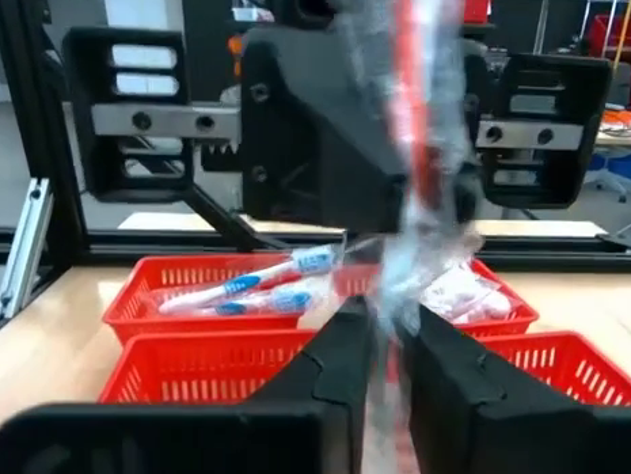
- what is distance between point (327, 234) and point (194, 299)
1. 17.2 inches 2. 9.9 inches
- 2.
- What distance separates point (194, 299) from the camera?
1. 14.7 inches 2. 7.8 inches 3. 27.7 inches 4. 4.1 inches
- 1.
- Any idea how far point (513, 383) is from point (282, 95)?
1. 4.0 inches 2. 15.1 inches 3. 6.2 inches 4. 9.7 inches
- 1.
